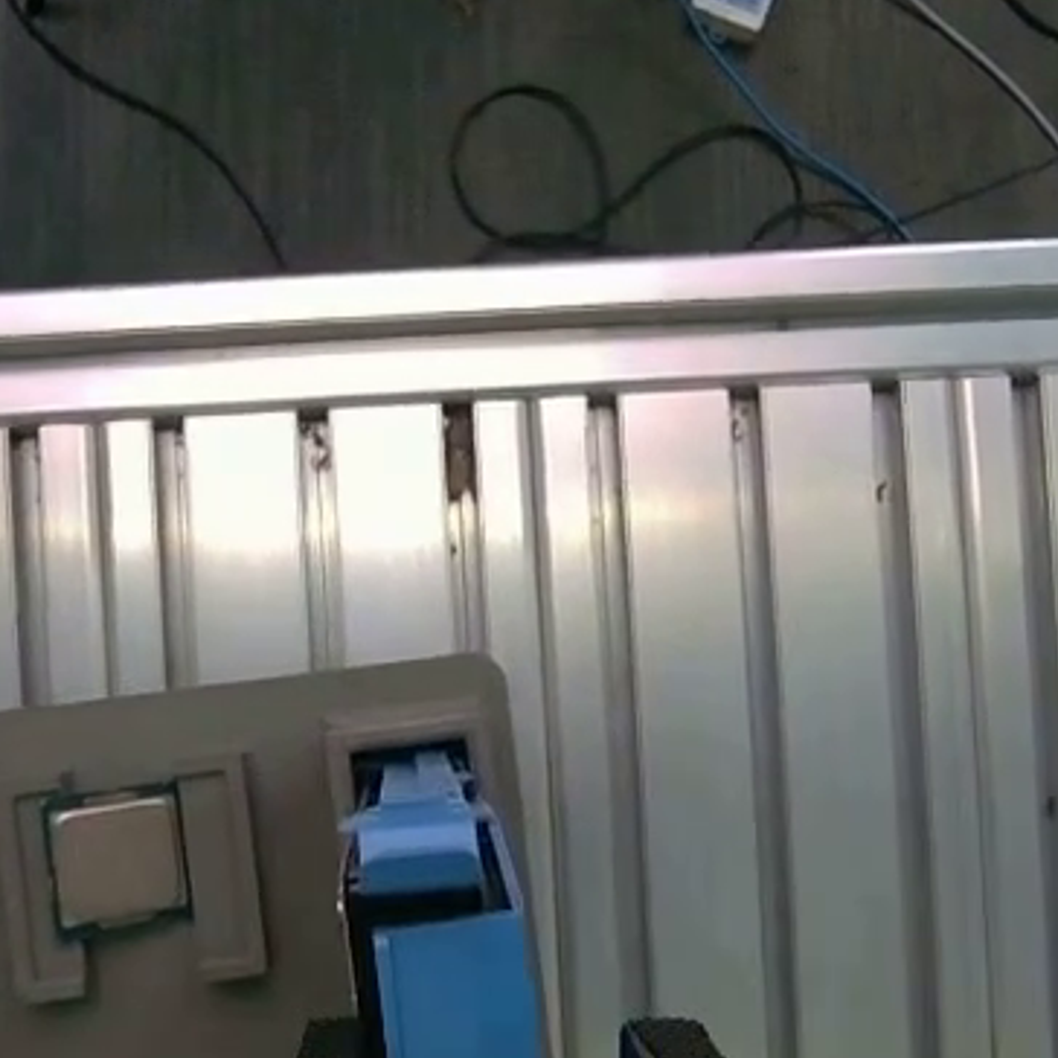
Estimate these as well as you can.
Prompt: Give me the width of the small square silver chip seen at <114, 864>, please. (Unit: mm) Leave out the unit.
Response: 32

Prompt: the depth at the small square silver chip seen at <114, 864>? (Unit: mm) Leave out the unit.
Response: 297

